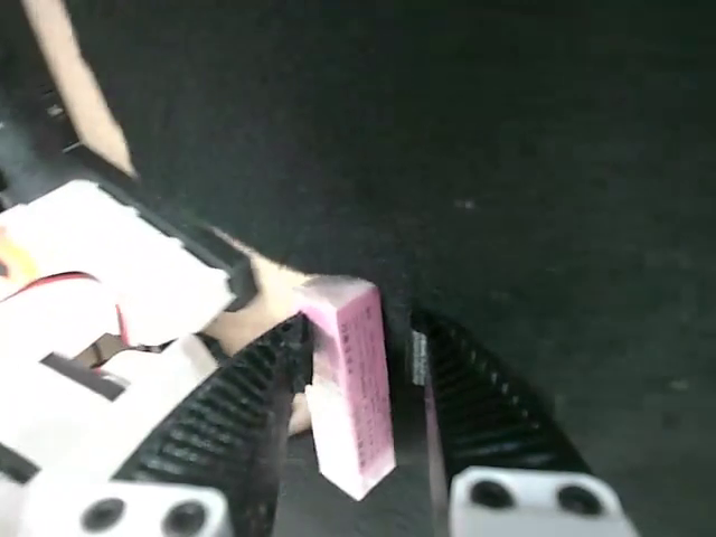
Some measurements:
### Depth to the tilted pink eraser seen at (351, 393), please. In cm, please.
12.6 cm

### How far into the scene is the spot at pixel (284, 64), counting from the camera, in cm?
9.7 cm

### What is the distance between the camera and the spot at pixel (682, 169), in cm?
7.9 cm

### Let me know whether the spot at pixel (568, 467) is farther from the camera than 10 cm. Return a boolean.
false

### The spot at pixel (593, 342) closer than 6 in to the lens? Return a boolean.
true

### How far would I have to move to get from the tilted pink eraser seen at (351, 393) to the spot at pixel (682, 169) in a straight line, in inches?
3.3 in

